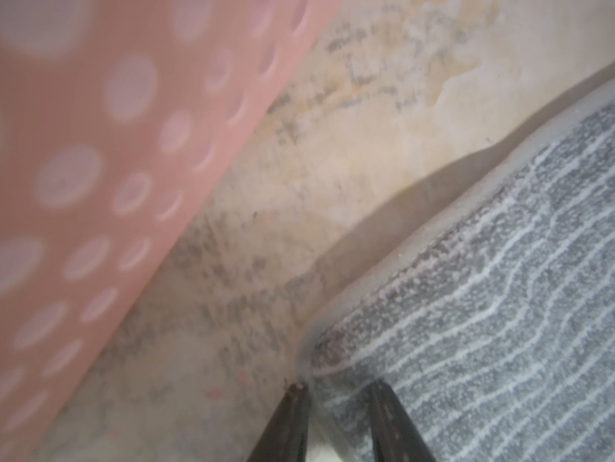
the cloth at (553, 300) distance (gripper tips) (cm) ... 9.1
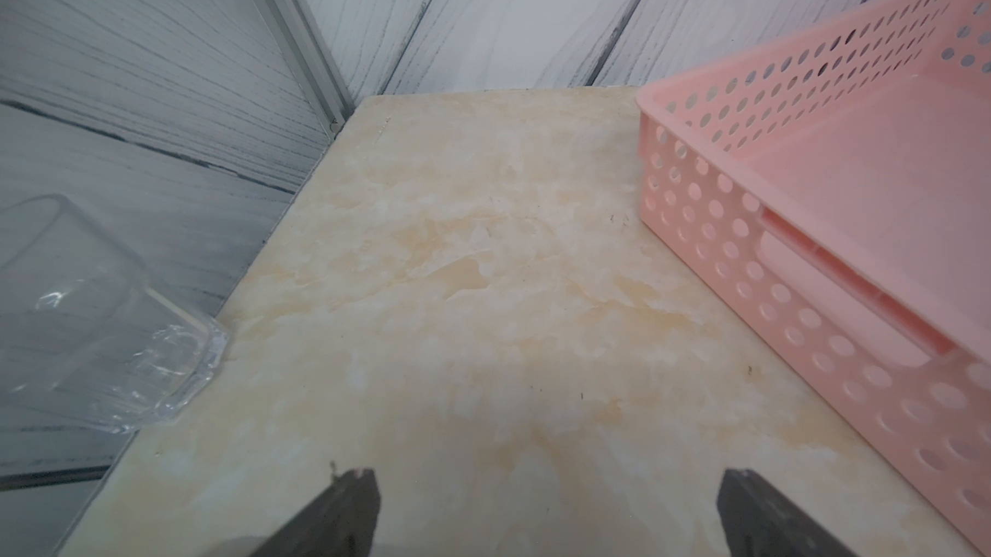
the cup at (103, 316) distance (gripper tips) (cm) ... 21.7
